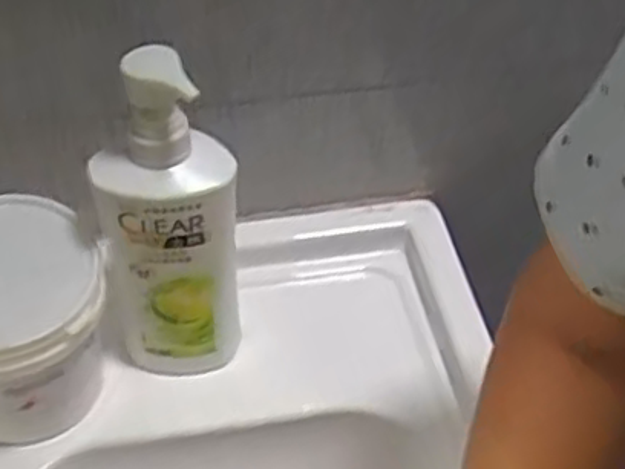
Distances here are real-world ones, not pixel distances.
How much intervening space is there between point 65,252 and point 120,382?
0.383 feet

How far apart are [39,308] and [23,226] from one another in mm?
68

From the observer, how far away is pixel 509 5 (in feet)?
2.09

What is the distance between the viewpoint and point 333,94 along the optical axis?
0.66 meters

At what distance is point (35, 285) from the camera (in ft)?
1.82

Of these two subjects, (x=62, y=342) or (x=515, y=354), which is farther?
(x=62, y=342)

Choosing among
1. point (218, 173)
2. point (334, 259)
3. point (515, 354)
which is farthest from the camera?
point (334, 259)

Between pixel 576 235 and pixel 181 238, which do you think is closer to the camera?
pixel 576 235

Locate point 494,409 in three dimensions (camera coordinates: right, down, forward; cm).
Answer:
(8.8, 8.5, 45.0)

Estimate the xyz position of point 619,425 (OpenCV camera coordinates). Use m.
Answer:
(0.145, 0.090, 0.442)

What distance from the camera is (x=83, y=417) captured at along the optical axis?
0.62m

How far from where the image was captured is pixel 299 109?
660 millimetres

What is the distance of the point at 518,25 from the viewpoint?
0.65m

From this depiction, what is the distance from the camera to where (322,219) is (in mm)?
728

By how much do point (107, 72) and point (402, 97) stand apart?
216 mm

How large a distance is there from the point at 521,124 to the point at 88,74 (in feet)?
1.07

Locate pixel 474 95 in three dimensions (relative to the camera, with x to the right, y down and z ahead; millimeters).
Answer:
(119, -103, 686)

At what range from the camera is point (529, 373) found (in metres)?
0.45

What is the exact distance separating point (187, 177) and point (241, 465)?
0.23 m

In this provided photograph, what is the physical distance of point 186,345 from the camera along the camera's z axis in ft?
2.06

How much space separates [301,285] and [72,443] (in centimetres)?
20.8

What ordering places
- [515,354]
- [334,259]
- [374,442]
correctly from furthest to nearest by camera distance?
1. [334,259]
2. [374,442]
3. [515,354]
